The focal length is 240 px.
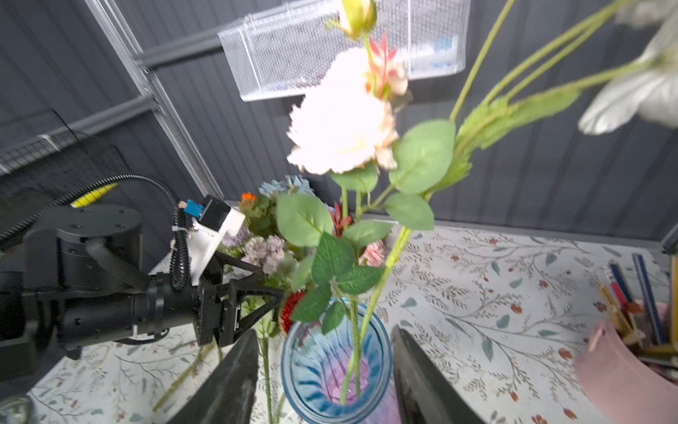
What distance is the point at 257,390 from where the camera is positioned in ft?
0.248

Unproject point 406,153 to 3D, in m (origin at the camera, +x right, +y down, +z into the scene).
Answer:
(0.054, -0.034, 0.161)

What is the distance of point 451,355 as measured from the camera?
0.378 metres

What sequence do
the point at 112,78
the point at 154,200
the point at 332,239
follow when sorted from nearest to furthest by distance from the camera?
the point at 332,239, the point at 112,78, the point at 154,200

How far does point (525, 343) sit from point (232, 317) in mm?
432

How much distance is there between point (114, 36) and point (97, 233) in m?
0.713

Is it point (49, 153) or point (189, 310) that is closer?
point (189, 310)

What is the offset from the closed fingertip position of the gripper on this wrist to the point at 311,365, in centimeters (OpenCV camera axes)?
(-1.3, 9.6, 13.8)

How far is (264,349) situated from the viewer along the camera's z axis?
420 mm

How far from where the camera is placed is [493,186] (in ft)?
1.681

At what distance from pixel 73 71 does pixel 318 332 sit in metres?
0.807

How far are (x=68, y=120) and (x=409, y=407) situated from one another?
2.789 feet

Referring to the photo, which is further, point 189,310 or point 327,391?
point 189,310

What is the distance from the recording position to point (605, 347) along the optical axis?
0.274m

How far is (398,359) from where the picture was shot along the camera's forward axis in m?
0.088

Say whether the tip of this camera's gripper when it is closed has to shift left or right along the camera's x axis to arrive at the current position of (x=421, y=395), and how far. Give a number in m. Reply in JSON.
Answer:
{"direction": "right", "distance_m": 0.030}

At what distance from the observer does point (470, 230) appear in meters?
0.547

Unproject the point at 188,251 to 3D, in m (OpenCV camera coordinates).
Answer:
(-0.157, 0.048, 0.272)

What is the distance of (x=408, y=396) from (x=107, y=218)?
0.886 ft

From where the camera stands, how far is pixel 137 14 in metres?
0.595

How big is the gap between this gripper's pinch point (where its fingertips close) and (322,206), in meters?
0.092

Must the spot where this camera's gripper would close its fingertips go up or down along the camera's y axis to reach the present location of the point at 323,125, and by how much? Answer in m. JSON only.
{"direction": "up", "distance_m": 0.102}

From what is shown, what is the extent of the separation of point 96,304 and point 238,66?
394mm

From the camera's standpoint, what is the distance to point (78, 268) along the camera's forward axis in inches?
7.71

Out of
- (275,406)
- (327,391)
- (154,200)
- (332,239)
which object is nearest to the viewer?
(332,239)

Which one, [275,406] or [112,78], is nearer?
[275,406]

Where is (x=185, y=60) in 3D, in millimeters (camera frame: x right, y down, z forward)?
(-371, -361, 624)
